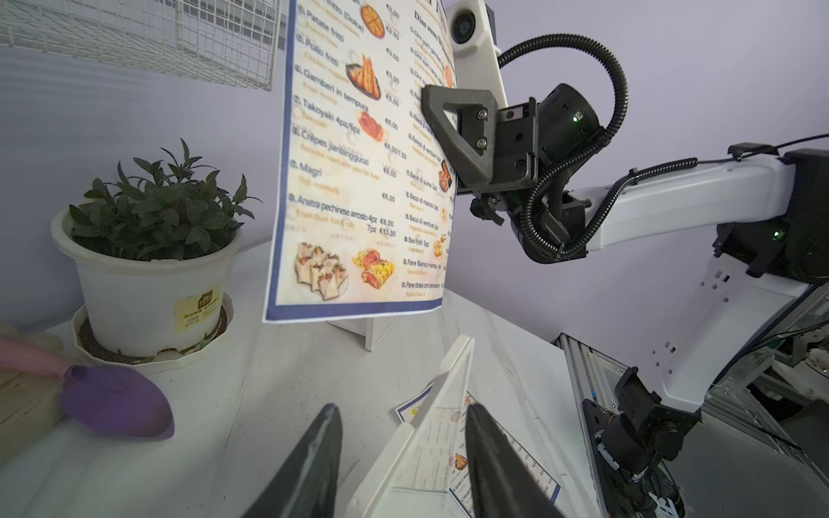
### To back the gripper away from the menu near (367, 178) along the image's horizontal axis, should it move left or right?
right

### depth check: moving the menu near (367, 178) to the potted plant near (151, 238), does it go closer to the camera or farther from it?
farther

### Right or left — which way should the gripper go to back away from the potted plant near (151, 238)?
right

